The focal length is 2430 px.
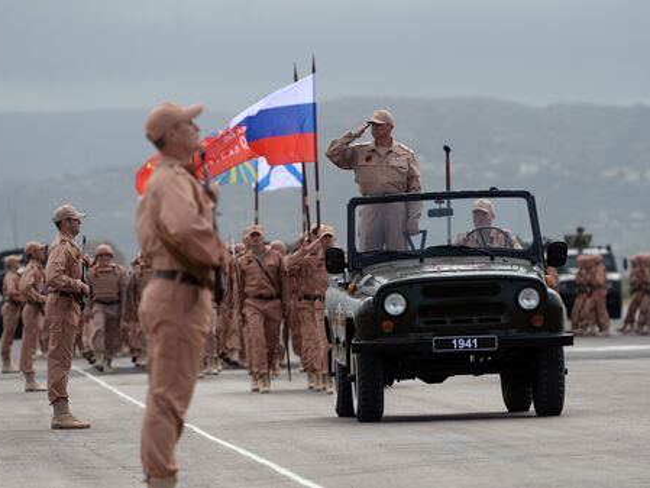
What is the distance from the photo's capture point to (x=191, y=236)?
1240 centimetres

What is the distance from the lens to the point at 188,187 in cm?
1254

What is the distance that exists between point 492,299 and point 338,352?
237 centimetres

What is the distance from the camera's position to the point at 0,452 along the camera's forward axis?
19.2 metres

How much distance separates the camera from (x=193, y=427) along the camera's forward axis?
21164 mm

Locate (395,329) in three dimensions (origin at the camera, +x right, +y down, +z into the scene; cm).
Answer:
(60, 72, 2041)

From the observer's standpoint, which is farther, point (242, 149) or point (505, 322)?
point (242, 149)

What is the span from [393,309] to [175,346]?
26.5ft

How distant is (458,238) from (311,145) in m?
9.65

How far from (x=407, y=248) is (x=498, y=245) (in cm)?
82

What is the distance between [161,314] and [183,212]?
1.81 ft

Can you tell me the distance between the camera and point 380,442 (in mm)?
18449

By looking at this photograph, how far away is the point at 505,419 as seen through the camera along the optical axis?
20.9 meters

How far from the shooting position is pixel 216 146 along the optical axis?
34.3 metres

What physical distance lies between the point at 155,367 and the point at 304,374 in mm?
22128

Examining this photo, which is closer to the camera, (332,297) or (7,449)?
(7,449)

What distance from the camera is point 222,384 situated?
31450 millimetres

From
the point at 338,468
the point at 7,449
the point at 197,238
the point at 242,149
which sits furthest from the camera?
the point at 242,149

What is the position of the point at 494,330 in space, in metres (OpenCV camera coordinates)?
(1.42, 0.73, 20.40)

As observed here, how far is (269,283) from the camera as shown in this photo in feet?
93.8

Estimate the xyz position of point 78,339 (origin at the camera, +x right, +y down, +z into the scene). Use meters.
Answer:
(-4.55, 1.77, 44.96)

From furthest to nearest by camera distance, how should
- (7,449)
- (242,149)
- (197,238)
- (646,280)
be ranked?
(646,280) > (242,149) > (7,449) > (197,238)

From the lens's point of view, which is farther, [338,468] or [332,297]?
[332,297]
